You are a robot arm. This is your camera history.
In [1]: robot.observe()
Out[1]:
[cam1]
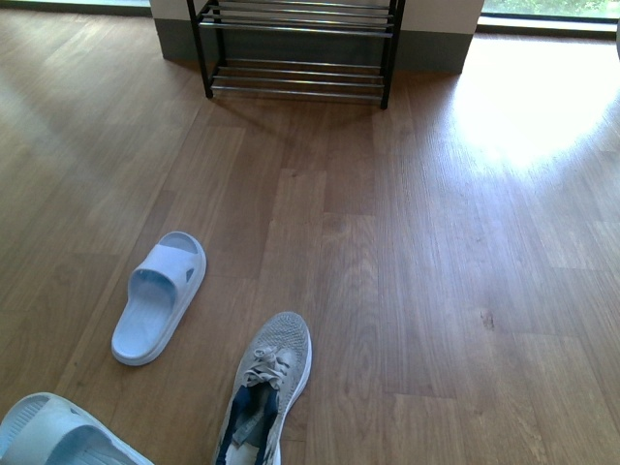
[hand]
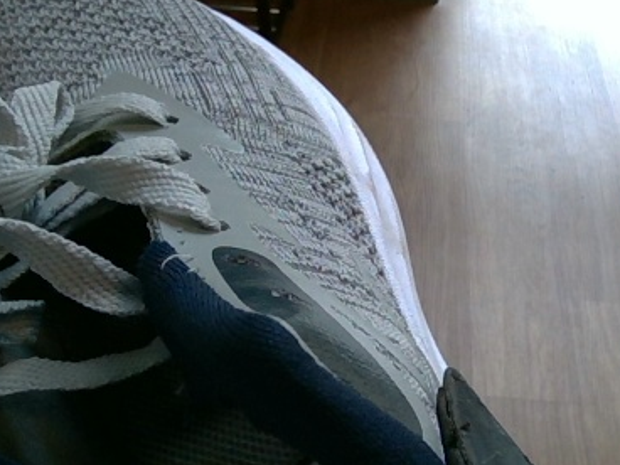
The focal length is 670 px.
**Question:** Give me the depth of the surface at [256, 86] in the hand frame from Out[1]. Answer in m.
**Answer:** 0.170

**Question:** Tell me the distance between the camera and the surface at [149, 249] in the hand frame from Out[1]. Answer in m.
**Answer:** 0.103

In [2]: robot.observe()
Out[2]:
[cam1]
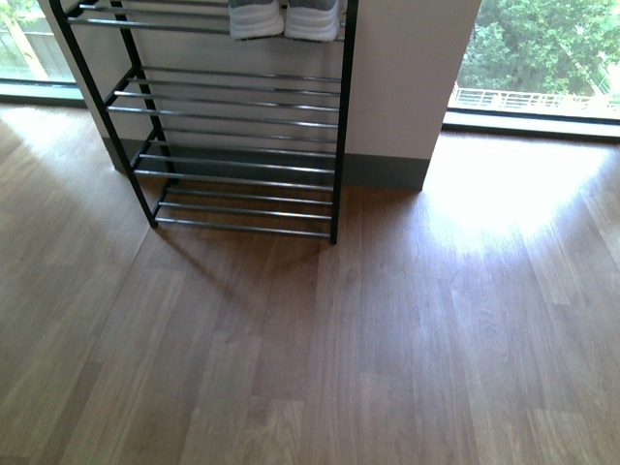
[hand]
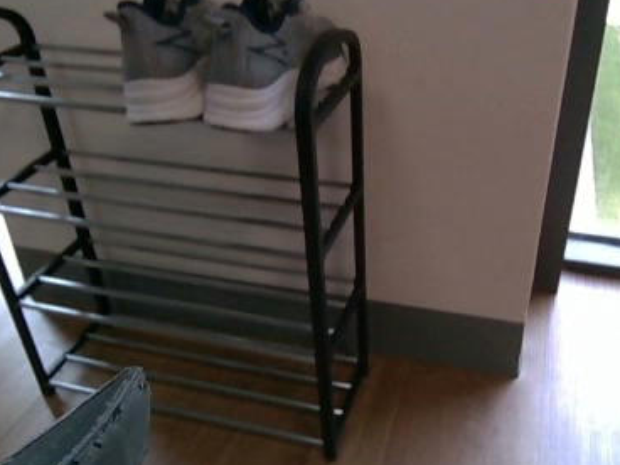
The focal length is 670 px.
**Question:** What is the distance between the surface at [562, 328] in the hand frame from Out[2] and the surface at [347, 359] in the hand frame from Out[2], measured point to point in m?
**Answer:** 0.384

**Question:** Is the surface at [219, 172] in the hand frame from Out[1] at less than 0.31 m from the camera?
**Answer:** yes

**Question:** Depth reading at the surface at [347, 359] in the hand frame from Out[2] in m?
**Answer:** 1.070

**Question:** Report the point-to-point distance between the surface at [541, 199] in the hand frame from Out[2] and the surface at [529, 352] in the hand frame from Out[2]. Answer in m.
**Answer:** 0.339

